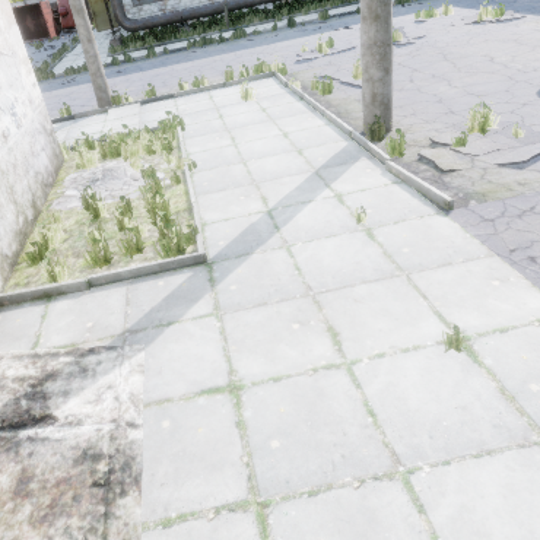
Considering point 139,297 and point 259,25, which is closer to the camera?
point 139,297

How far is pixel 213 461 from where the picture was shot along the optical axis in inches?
144

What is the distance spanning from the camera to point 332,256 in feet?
18.5

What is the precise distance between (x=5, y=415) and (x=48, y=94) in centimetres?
1626

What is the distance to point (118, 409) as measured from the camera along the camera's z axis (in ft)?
13.3

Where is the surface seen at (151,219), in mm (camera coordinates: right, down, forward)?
(-1843, -785, 6916)

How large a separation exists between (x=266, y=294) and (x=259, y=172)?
10.7 ft

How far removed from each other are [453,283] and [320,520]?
274 centimetres

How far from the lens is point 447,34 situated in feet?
47.9

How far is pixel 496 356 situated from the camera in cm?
425

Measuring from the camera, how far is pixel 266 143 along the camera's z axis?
8.92 meters

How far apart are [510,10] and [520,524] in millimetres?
17143

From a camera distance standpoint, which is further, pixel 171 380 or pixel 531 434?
pixel 171 380

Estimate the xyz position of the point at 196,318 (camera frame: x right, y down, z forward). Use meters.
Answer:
(-0.81, 0.50, 4.97)

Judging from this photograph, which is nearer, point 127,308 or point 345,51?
point 127,308

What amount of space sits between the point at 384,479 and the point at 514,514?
0.73 m

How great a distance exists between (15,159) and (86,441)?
5.11m

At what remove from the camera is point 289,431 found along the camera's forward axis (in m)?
3.82

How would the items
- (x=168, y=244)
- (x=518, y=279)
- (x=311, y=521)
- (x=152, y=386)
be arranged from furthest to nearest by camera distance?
(x=168, y=244)
(x=518, y=279)
(x=152, y=386)
(x=311, y=521)

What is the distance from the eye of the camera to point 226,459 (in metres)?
3.67

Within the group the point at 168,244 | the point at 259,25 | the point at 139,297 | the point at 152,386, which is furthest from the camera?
the point at 259,25

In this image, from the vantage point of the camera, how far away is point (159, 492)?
11.4 feet

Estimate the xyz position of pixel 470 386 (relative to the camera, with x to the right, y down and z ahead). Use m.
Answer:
(1.51, 0.86, 4.04)
